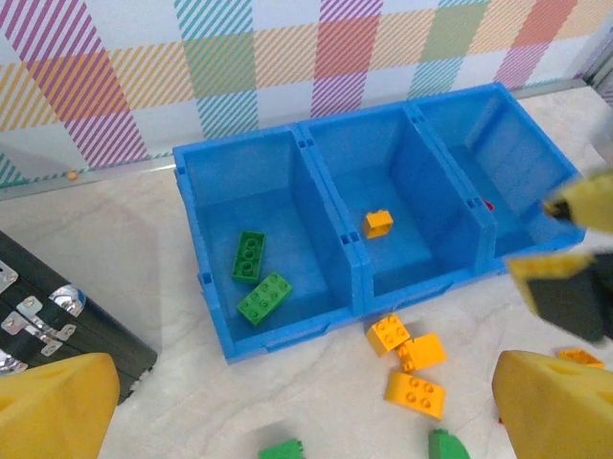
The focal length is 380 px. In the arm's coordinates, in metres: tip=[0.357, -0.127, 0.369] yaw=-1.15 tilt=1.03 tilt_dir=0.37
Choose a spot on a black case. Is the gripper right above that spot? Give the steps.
Black case: at (50, 322)
Where the gripper would land: (278, 445)
Error right in the image ≈ -0.145 m
Error up in the image ≈ 0.057 m
Image right, in the arm's axes = (cos(yaw), sin(yaw)) = (cos(-1.15), sin(-1.15)) = (0.408, -0.913)
Image up, in the arm's axes = (-sin(yaw), cos(yaw)) = (0.913, 0.408)
Move = error right * image right + error up * image up = -0.145 * (0.408, -0.913) + 0.057 * (0.913, 0.408) = (-0.007, 0.156) m
Target = tip + move = (0.357, -0.127) + (-0.007, 0.156) = (0.350, 0.029) m
Length of the move = sqrt((-0.007)^2 + 0.156^2) = 0.156 m
Lined up (within 0.02 m)? 0.156 >= 0.02, so no
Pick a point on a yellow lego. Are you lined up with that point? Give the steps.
Yellow lego: at (407, 391)
Where the gripper would land: (278, 445)
Error right in the image ≈ 0.138 m
Error up in the image ≈ 0.051 m
Image right, in the arm's axes = (cos(yaw), sin(yaw)) = (cos(-1.15), sin(-1.15)) = (0.408, -0.913)
Image up, in the arm's axes = (-sin(yaw), cos(yaw)) = (0.913, 0.408)
Move = error right * image right + error up * image up = 0.138 * (0.408, -0.913) + 0.051 * (0.913, 0.408) = (0.103, -0.105) m
Target = tip + move = (0.357, -0.127) + (0.103, -0.105) = (0.460, -0.232) m
Length of the move = sqrt(0.103^2 + (-0.105)^2) = 0.147 m
Lined up (within 0.02 m)? 0.147 >= 0.02, so no
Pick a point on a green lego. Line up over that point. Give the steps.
Green lego: at (273, 291)
Where the gripper would land: (278, 445)
Error right in the image ≈ -0.010 m
Error up in the image ≈ 0.162 m
Image right, in the arm's axes = (cos(yaw), sin(yaw)) = (cos(-1.15), sin(-1.15)) = (0.408, -0.913)
Image up, in the arm's axes = (-sin(yaw), cos(yaw)) = (0.913, 0.408)
Move = error right * image right + error up * image up = -0.010 * (0.408, -0.913) + 0.162 * (0.913, 0.408) = (0.144, 0.075) m
Target = tip + move = (0.357, -0.127) + (0.144, 0.075) = (0.501, -0.052) m
Length of the move = sqrt(0.144^2 + 0.075^2) = 0.162 m
Lined up to begin with (within 0.02 m)? 0.162 >= 0.02, so no
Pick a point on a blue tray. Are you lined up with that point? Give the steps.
Blue tray: at (424, 160)
Where the gripper would land: (278, 445)
Error right in the image ≈ 0.175 m
Error up in the image ≈ 0.310 m
Image right, in the arm's axes = (cos(yaw), sin(yaw)) = (cos(-1.15), sin(-1.15)) = (0.408, -0.913)
Image up, in the arm's axes = (-sin(yaw), cos(yaw)) = (0.913, 0.408)
Move = error right * image right + error up * image up = 0.175 * (0.408, -0.913) + 0.310 * (0.913, 0.408) = (0.354, -0.033) m
Target = tip + move = (0.357, -0.127) + (0.354, -0.033) = (0.711, -0.160) m
Length of the move = sqrt(0.354^2 + (-0.033)^2) = 0.356 m
Lined up (within 0.02 m)? 0.356 >= 0.02, so no
